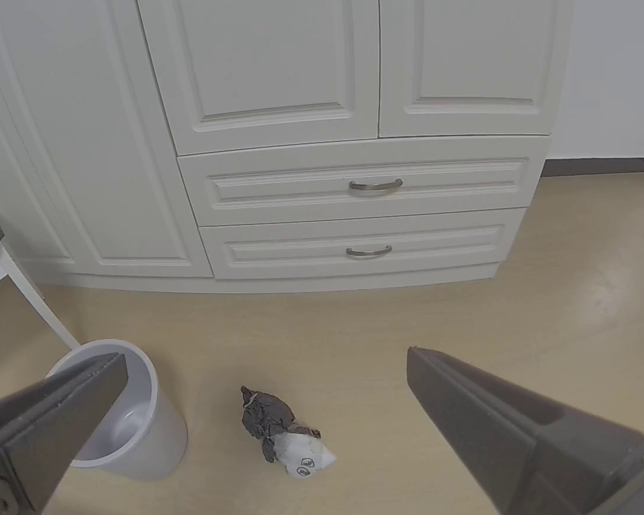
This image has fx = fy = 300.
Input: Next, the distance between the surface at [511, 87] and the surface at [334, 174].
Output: They're about 388 millimeters apart.
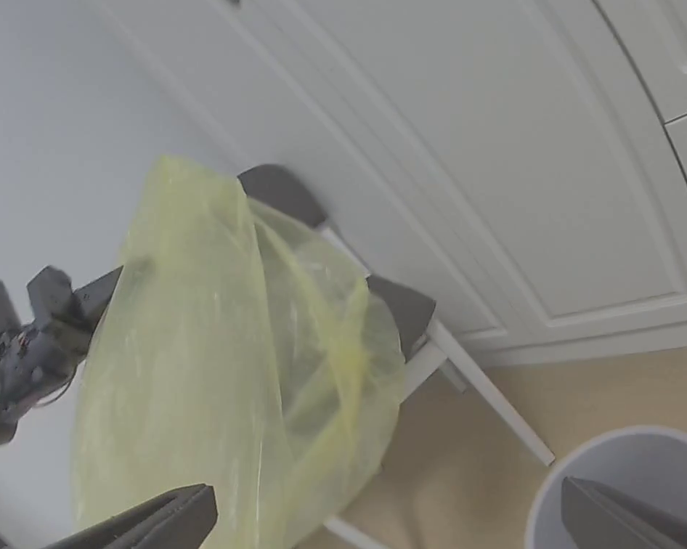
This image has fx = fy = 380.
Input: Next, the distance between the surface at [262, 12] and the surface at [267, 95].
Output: They're about 167 millimeters apart.
